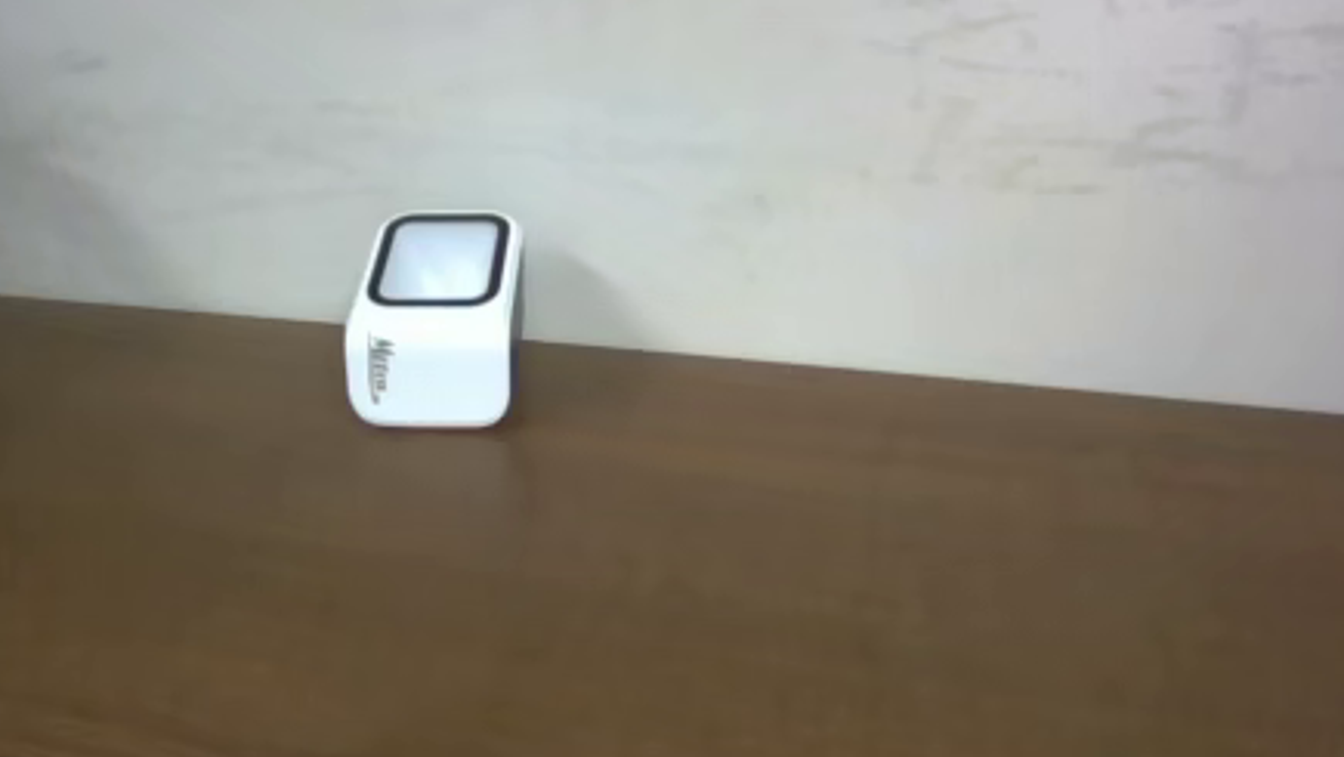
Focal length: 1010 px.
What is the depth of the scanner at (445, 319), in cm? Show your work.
Real size ≈ 9.4 cm
Opposite edges: (347, 319), (520, 319)
Apparent size = 520 - 347 = 173 px
Depth = focal length * real size / apparent size = 1010 * 9.4 / 173 = 54.9 cm
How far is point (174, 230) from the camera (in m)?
0.70
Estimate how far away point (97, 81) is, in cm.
66.1
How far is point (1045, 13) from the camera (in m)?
0.49
